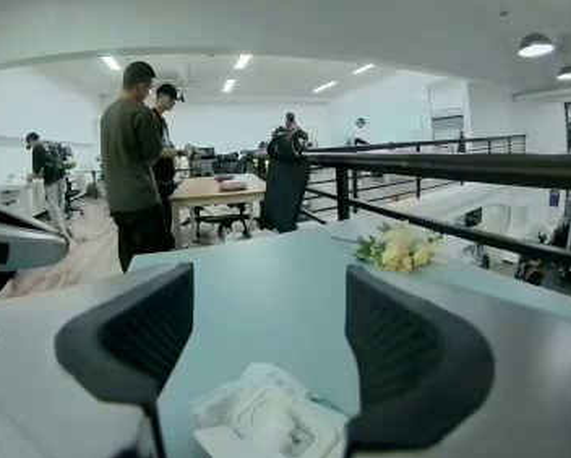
(1) Quick one: depth of the point at (257, 239)? Answer in m.
Solution: around 0.86 metres
(2) Please estimate how far the point at (411, 43) lies from the point at (257, 239). Answer in m.
Solution: around 3.73 metres
(3) Can you tell me which is farther away, the point at (411, 43) or the point at (200, 298)?
Solution: the point at (411, 43)
